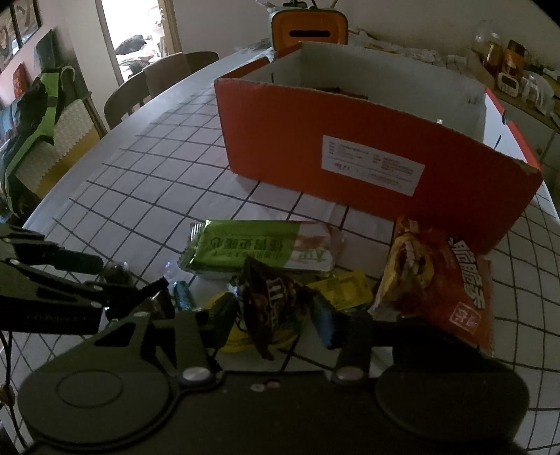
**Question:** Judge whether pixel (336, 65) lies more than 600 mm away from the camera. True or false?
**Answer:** false

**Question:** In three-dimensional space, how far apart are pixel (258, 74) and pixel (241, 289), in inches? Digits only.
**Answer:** 8.9

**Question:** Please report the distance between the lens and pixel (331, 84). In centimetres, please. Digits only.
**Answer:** 32.8

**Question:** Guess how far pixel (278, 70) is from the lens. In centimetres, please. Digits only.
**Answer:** 27.0

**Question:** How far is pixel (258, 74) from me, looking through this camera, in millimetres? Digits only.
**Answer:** 236

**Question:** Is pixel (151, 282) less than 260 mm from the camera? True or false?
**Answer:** true

